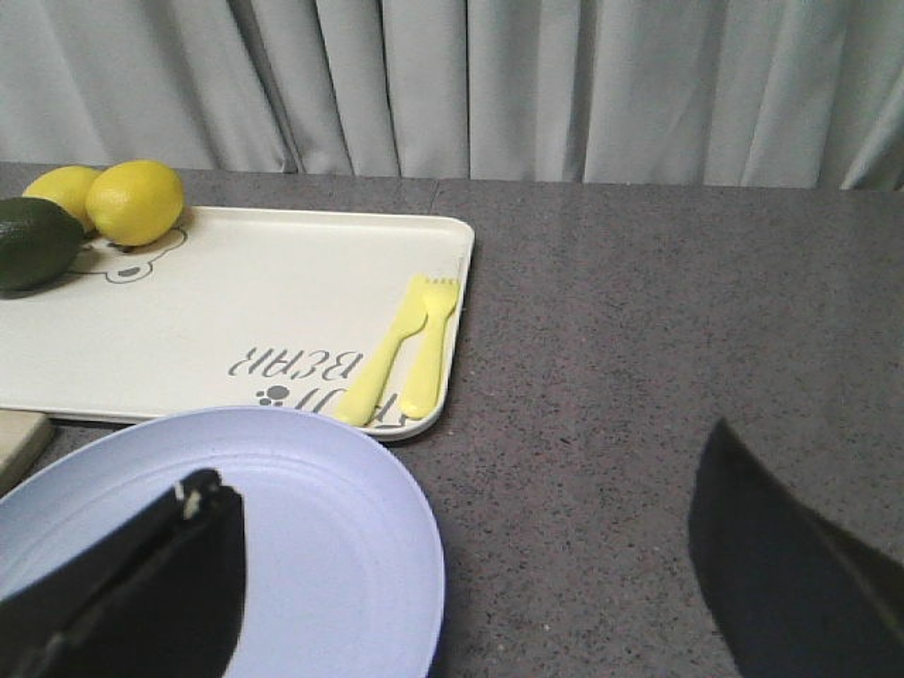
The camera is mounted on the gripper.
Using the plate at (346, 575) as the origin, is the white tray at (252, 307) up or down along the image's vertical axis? Up
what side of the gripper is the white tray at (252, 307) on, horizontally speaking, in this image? Left
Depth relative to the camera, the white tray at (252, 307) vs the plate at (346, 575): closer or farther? Farther
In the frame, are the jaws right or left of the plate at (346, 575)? Right
